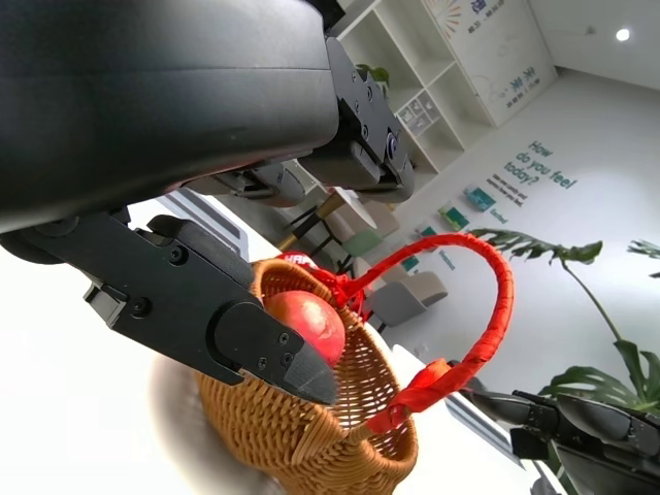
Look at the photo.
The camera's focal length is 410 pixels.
Taking depth into account, what's the distance between the spot at pixel 287,481 and the spot at pixel 196,37?
approximately 0.26 m

what is distance of the spot at pixel 196,37 to the camera
approximately 0.06 m

I need to know: is the spot at pixel 287,481 over 0.1 m from the camera? (Y/N)
Y

From this vantage point, how far off is the spot at pixel 510,177?
approximately 3.46 m

What's the distance from my viewpoint to the spot at pixel 388,241?
approximately 3.99 m

Depth reading at the spot at pixel 622,273?
approximately 2.53 m

What's the z-distance of the spot at pixel 549,144 from the camera?
approximately 3.39 m

